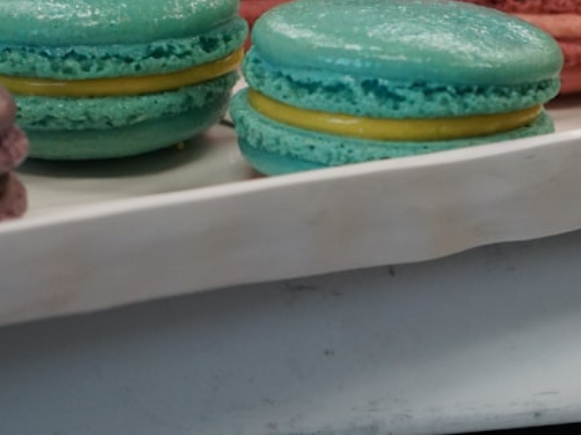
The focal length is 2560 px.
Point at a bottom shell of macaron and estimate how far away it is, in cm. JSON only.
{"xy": [337, 147], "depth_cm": 35.4}
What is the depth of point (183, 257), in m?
0.33
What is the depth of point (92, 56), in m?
0.36
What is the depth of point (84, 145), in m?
0.37
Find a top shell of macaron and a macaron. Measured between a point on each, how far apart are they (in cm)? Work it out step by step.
Top shell of macaron: at (404, 41), depth ~ 35.2 cm
Macaron: at (388, 81), depth ~ 35.2 cm
Gap in the image plane ~ 0.6 cm
Depth gap = 35.2 - 35.2 = 0.0 cm
Straight-line distance = sqrt(gap in the image plane**2 + depth gap**2) = sqrt(0.6**2 + 0.0**2) = 0.6 cm
